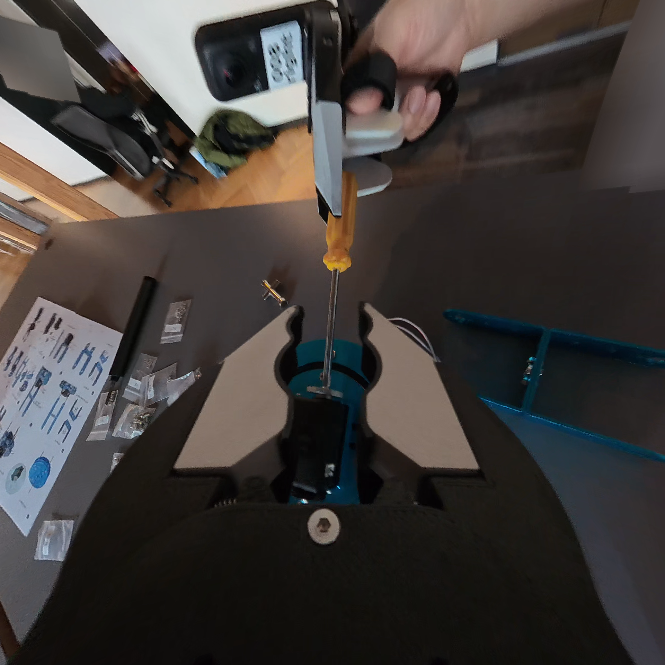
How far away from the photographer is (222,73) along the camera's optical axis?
212mm

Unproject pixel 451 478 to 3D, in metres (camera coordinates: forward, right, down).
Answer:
(0.062, 0.026, 0.032)

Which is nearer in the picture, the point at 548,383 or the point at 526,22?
the point at 548,383

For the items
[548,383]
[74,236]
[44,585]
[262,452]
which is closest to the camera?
[262,452]

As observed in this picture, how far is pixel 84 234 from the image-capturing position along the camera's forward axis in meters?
0.633

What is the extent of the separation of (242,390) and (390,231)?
0.244 meters

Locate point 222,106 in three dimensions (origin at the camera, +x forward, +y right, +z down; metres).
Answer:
(2.547, -1.001, -2.063)

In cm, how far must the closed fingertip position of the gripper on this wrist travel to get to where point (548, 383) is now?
15.5

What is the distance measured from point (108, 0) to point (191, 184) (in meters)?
1.299

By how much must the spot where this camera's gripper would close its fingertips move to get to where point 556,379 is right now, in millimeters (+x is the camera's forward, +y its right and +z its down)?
(31, 148, 45)

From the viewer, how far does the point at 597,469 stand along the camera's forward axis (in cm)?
16.2

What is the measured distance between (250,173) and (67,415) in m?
2.732

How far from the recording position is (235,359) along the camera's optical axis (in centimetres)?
9.7

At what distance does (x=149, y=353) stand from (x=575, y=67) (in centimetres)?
241.4

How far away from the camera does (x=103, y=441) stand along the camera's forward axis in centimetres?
36.3

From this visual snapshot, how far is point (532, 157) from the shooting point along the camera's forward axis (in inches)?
56.28

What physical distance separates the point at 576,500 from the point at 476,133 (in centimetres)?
207.3

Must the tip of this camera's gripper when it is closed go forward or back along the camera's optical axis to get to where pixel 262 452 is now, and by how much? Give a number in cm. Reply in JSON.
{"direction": "back", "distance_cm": 8.5}

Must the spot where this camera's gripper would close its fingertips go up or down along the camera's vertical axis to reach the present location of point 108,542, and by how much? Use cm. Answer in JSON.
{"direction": "down", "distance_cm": 5.3}

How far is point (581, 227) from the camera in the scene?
8.15 inches

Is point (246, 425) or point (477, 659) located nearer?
point (477, 659)

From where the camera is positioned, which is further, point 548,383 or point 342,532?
point 548,383

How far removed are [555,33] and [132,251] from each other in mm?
2488

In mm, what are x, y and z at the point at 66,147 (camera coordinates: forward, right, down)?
(3791, -3616, -2520)

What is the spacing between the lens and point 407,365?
3.67 inches

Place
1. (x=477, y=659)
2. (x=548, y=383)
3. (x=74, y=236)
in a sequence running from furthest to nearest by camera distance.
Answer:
(x=74, y=236), (x=548, y=383), (x=477, y=659)

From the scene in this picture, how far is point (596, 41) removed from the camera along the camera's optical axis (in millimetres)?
1503
